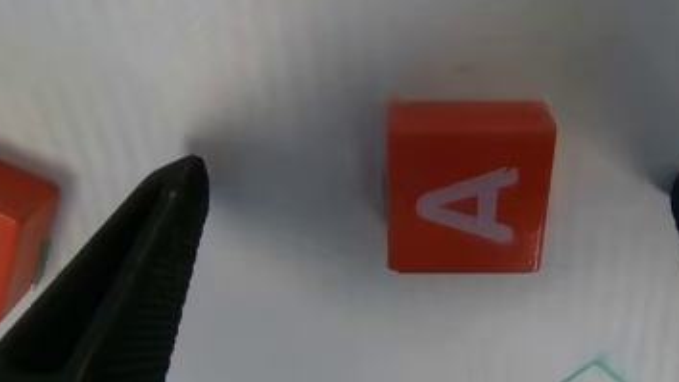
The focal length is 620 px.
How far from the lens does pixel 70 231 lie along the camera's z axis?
0.453 ft

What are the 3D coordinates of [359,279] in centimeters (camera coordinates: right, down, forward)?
(0.5, 2.0, 13.7)

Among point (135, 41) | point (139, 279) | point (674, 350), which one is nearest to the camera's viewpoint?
point (139, 279)

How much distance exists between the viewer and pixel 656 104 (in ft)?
0.369

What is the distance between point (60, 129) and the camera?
0.127m

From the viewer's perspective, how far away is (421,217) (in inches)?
4.32

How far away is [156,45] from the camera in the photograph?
0.383 feet

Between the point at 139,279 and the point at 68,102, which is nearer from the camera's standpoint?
the point at 139,279

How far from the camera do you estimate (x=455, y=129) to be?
4.08 inches

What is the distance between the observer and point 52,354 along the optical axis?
8.3 centimetres

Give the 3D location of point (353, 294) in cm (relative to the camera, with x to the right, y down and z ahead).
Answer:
(0.4, 2.3, 13.9)

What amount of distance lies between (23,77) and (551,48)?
0.324 ft

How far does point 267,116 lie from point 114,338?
5.3cm

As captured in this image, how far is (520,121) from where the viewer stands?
0.106 m

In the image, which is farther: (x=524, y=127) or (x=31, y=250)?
(x=31, y=250)

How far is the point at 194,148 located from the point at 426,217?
49 millimetres

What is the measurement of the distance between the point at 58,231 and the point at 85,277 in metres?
0.052

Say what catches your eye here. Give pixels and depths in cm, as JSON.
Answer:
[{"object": "block", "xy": [468, 187], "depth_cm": 10.6}]
